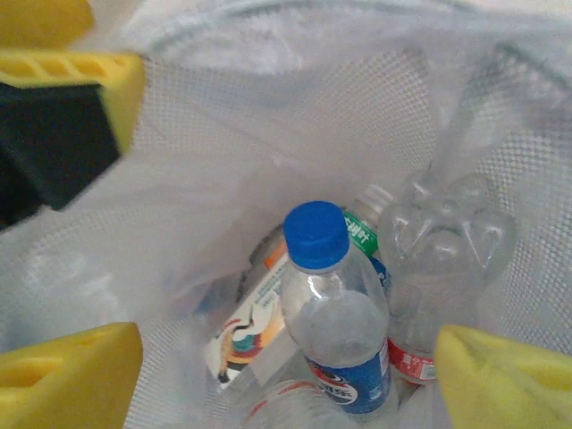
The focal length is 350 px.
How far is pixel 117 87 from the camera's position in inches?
5.18

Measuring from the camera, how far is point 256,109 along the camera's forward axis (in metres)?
0.180

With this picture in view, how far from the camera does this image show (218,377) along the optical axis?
0.269m

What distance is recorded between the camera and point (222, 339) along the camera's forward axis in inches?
10.92

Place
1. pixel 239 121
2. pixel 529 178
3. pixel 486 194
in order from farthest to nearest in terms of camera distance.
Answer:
pixel 239 121, pixel 486 194, pixel 529 178

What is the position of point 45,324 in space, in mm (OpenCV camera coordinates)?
(-116, 54, 169)

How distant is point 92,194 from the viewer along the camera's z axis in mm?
174

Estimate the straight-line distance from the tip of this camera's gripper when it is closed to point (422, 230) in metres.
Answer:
0.096

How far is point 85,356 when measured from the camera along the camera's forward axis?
71 mm

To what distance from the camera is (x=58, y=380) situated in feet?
0.207

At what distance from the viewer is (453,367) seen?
0.085 meters

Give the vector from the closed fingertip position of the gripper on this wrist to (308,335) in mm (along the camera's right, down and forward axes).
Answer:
(13, 36, 109)

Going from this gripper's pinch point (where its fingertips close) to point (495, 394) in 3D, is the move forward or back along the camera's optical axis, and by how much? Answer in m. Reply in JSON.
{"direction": "back", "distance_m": 0.025}

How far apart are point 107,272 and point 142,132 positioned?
0.262 feet

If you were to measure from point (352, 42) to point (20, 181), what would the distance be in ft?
0.450

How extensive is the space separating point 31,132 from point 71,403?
90 mm

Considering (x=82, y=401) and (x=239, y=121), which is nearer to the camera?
(x=82, y=401)

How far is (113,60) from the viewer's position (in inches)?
5.43

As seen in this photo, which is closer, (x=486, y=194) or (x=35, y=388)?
(x=35, y=388)

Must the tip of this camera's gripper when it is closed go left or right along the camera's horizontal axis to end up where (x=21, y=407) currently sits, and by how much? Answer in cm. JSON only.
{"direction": "left", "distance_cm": 4.3}

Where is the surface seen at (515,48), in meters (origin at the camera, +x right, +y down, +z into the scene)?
(0.071, -0.051, 0.107)

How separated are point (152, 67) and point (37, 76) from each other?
4.6 cm

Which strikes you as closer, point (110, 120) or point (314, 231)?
point (110, 120)

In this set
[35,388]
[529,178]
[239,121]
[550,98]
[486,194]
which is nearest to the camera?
[35,388]

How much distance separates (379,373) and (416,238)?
121 millimetres

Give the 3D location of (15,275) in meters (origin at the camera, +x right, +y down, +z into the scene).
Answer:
(-0.124, 0.028, 0.160)

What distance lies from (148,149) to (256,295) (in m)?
0.141
